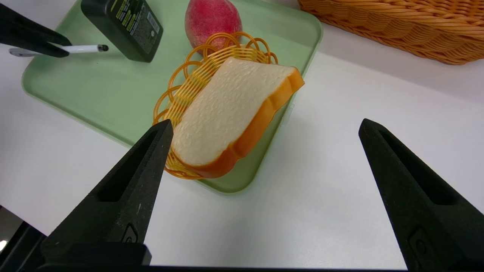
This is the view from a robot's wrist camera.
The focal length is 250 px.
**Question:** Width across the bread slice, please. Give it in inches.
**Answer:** 5.1

